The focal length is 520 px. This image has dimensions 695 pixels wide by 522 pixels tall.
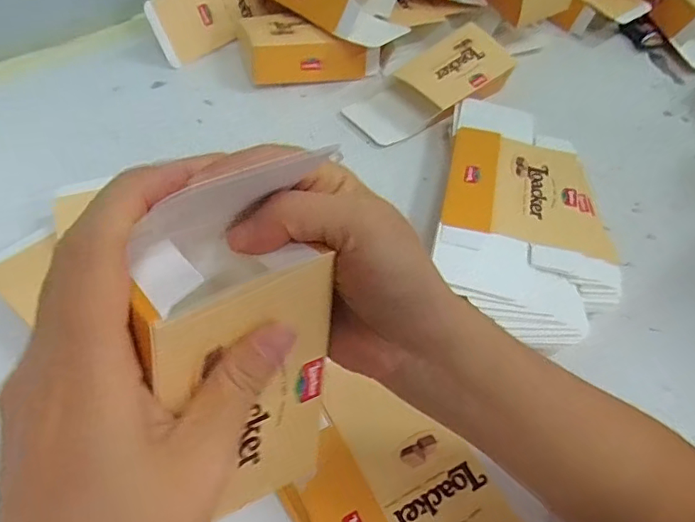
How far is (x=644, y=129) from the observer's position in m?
0.564

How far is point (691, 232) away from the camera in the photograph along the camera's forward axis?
0.471 m

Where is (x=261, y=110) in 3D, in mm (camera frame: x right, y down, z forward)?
(-88, -154, 536)

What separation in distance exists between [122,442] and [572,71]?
2.098ft

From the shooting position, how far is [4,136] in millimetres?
485

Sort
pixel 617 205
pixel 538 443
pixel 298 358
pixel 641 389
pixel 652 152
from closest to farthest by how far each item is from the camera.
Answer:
pixel 298 358 → pixel 538 443 → pixel 641 389 → pixel 617 205 → pixel 652 152

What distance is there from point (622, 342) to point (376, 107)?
1.050 ft

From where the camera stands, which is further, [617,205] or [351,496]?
[617,205]

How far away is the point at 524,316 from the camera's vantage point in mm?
382

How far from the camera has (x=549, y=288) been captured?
39.1 cm

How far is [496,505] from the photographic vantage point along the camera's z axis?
31.9 centimetres

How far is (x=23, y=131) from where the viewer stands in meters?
0.491

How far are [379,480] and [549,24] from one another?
597 mm

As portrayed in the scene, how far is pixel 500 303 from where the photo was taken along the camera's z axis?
0.385m

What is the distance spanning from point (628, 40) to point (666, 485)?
1.917 ft

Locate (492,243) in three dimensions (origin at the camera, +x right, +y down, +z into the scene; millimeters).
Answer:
(111, -13, 399)

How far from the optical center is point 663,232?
46.6 cm

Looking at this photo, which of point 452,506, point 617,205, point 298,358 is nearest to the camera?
point 298,358

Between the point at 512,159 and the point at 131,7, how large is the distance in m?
0.451

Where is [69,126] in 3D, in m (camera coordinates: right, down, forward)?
(-0.267, -0.129, 0.502)

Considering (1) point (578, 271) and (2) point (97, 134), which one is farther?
(2) point (97, 134)

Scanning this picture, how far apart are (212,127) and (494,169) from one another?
0.271 metres

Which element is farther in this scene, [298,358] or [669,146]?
[669,146]
